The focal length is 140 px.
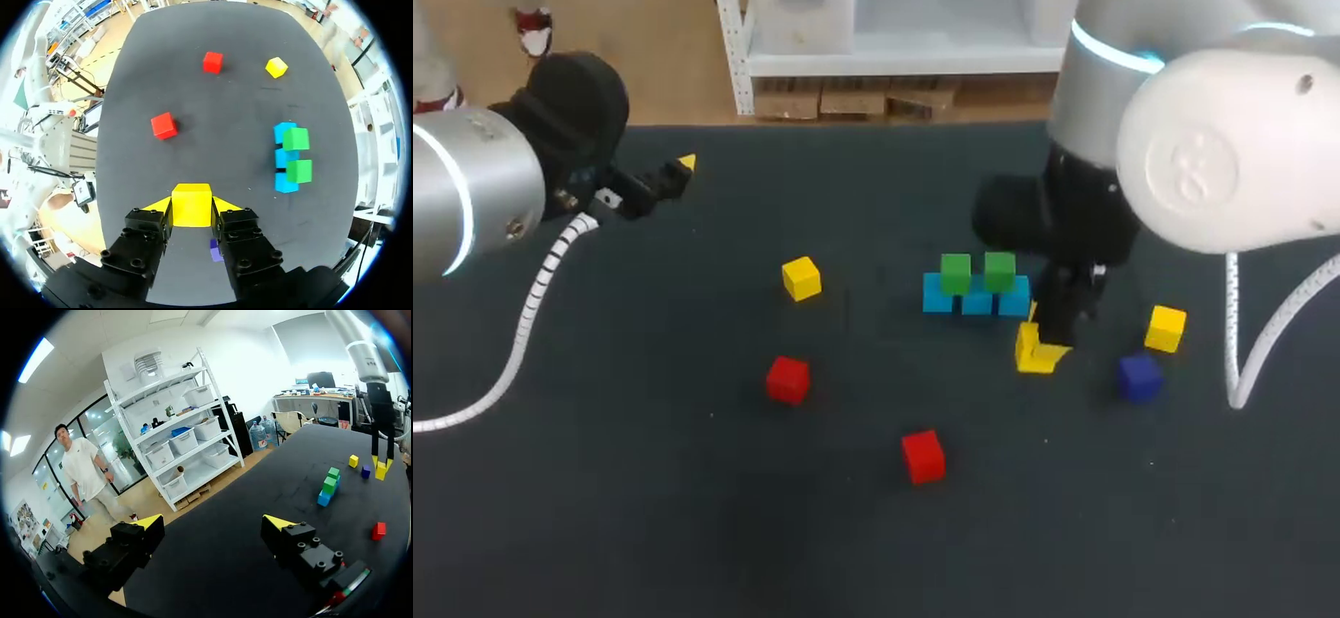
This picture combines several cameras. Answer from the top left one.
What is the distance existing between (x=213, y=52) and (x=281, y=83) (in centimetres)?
16.0

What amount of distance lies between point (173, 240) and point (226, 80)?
30.5cm

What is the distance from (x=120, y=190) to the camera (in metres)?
0.220

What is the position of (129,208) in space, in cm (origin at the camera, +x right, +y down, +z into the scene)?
(-12.7, 11.1, 21.4)

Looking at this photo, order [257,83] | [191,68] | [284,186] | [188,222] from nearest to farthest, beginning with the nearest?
[188,222], [284,186], [257,83], [191,68]

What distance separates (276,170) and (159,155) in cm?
19.6

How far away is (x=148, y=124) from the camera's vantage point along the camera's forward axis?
23.1 cm

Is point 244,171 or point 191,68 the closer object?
point 244,171

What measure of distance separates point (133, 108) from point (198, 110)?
0.131m

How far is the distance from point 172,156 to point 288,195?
21.0 cm

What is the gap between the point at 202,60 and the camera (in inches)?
9.44

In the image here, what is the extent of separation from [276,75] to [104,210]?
1.482 feet

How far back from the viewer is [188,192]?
3.85 inches

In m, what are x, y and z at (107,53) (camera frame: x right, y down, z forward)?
(-1.373, -1.478, 1.342)

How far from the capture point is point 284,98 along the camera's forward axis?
209 millimetres

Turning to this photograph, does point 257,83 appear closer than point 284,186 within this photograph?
No

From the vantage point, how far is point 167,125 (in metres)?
0.194

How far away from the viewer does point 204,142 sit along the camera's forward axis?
8.44 inches

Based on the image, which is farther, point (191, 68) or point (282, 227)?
point (191, 68)

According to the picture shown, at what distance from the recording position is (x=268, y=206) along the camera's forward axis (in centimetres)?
18.7

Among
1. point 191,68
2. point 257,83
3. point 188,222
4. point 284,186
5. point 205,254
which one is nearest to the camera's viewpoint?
point 188,222

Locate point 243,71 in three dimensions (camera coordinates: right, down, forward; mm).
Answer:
(91, -155, 226)

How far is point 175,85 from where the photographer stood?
9.32 inches
